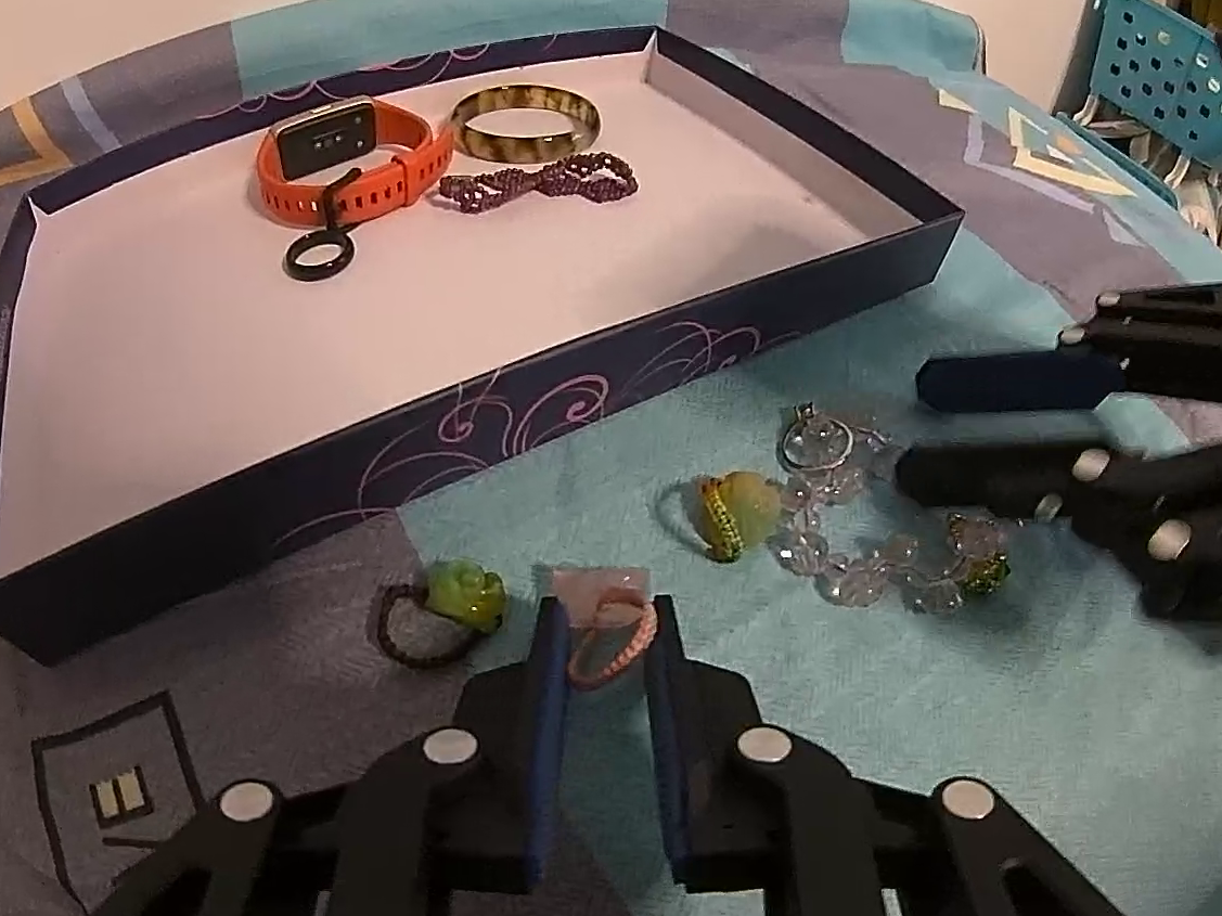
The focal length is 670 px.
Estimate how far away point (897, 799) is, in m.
0.070
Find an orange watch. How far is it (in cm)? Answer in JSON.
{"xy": [333, 134], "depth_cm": 21.8}
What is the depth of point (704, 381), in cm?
17.5
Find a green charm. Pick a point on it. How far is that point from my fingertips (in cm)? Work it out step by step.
Where the fingertips would meet: pixel (598, 623), depth ≈ 13.1 cm
Green charm: pixel (465, 594), depth ≈ 12.4 cm
Forward = object depth - fingertip depth = 12.4 - 13.1 = -0.7 cm
Right of the fingertips ≈ -2.5 cm
Down from the fingertips ≈ -0.7 cm
Distance = √(forward² + right² + down²) = √((-0.7)² + (-2.5)² + (-0.7)²) = 2.7 cm
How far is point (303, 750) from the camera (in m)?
0.107
